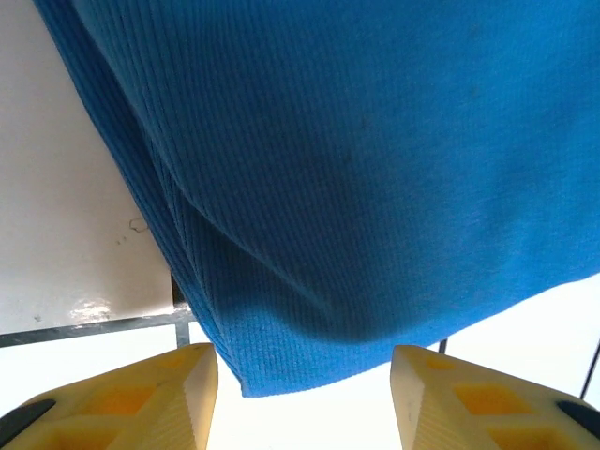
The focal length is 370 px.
Query: Let me know the depth of the spot at (249, 128). Round it. Tell me briefly.
Result: It's about 0.09 meters away.
Query: Let me know the depth of the spot at (61, 411). Round it. Tell me briefly.
Result: It's about 0.06 meters away.
Query: Let me know the depth of the spot at (187, 57). Round it. Tell me briefly.
Result: It's about 0.08 meters away.
Query: Let me know the depth of the spot at (530, 348). Round it. Tell me briefly.
Result: It's about 0.17 meters away.
Query: Let me know the depth of the spot at (332, 272). Round it. Tell me briefly.
Result: It's about 0.10 meters away.
